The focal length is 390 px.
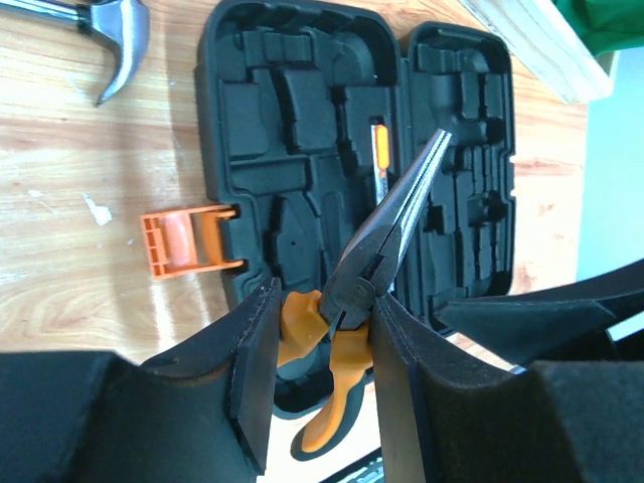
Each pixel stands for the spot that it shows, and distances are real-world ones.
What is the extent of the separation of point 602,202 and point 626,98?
0.15 meters

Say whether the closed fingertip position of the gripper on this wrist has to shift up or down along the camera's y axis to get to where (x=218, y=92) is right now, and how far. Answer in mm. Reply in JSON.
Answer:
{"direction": "up", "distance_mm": 95}

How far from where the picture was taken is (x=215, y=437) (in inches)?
2.44

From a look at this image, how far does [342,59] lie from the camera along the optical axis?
273 millimetres

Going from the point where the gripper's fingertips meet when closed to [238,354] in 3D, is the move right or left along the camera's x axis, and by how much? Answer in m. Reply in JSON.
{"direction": "left", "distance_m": 0.018}

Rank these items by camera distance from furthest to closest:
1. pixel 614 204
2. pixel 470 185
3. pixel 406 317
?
pixel 614 204 > pixel 470 185 > pixel 406 317

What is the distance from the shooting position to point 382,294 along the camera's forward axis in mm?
130

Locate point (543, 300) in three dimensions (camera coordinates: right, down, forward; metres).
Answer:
(0.110, 0.028, 0.199)

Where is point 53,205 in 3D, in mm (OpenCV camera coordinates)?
(-132, -19, 187)

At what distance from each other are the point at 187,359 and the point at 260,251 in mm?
147

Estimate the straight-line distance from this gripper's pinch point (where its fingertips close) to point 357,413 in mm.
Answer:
52

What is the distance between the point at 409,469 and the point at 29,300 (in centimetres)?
19.3

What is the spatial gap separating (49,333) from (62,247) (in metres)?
0.04

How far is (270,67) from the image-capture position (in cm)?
23.4

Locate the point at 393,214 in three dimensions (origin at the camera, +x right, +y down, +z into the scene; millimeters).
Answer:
(20, -9, 118)

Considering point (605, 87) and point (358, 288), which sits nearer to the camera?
point (358, 288)

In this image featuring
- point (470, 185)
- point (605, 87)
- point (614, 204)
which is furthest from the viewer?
point (614, 204)

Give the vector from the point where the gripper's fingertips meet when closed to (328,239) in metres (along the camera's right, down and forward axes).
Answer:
(0.001, -0.022, 0.130)

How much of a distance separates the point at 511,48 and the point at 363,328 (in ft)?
1.31

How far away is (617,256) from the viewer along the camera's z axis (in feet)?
1.95

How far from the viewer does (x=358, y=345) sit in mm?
138

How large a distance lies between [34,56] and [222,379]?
0.637ft

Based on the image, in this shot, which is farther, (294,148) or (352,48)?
(352,48)

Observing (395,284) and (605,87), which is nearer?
(395,284)

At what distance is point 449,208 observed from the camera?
336 millimetres

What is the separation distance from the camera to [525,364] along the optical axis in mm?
225

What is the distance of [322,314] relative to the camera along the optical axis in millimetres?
138
